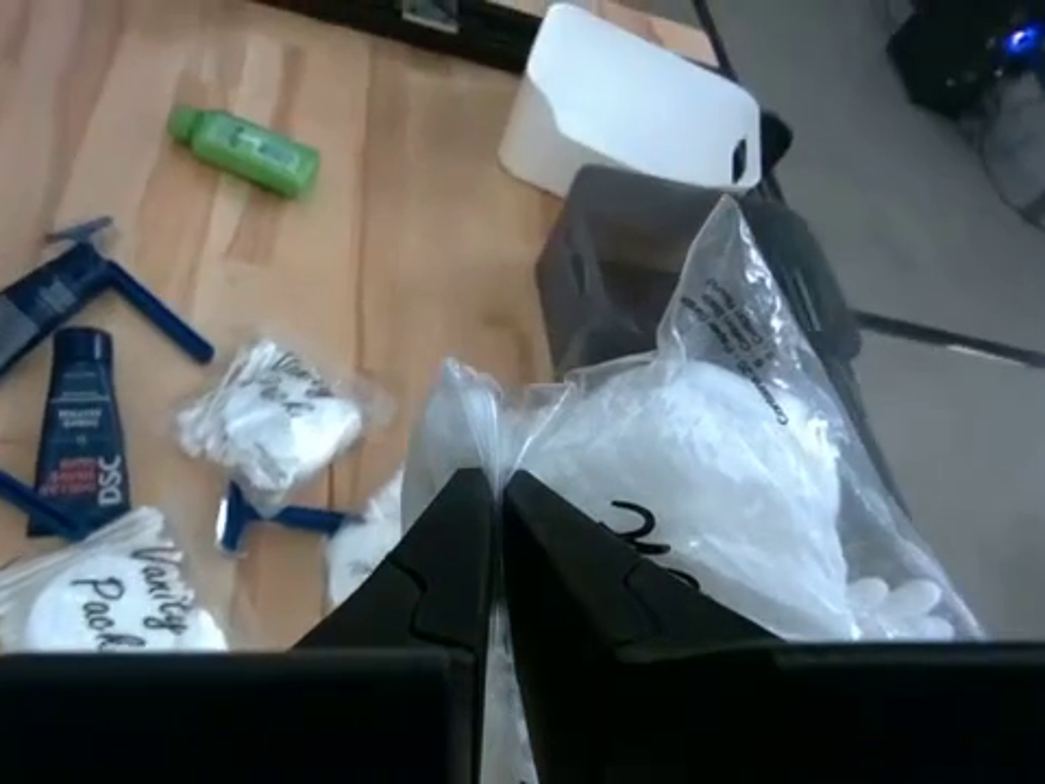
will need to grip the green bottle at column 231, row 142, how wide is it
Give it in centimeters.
3.5 centimetres
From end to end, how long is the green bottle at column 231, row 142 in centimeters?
10.4 centimetres
